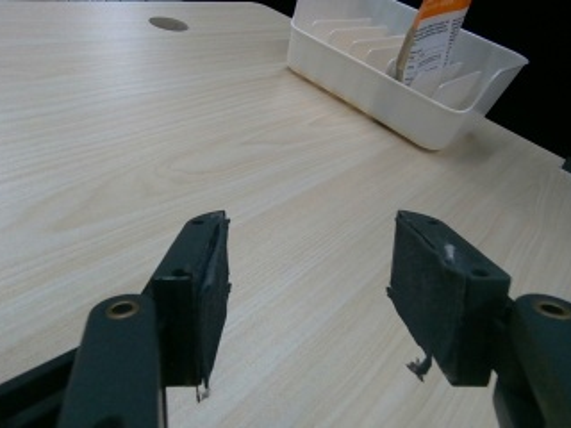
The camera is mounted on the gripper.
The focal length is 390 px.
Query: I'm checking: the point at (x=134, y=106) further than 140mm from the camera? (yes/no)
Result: yes
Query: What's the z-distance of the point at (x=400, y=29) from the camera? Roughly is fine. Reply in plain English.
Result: The depth of the point at (x=400, y=29) is 486mm.
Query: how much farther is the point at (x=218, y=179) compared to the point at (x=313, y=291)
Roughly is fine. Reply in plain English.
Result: The depth of the point at (x=218, y=179) exceeds that of the point at (x=313, y=291) by 54mm.
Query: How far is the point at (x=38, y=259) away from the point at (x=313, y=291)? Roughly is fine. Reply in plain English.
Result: The point at (x=313, y=291) lies at a distance from the point at (x=38, y=259) of about 147mm.
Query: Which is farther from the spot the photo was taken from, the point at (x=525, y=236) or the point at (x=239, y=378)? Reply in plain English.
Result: Depth comparison of the point at (x=525, y=236) and the point at (x=239, y=378): the farther is the point at (x=525, y=236).
